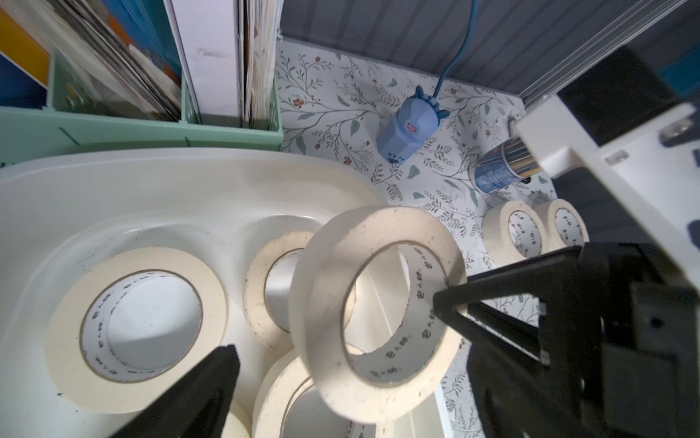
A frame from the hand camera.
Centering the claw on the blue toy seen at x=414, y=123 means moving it 3.4 inches right and 1.8 inches up.
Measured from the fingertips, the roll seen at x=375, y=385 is 2.1 inches away.
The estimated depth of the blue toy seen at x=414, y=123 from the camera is 12.9 inches.
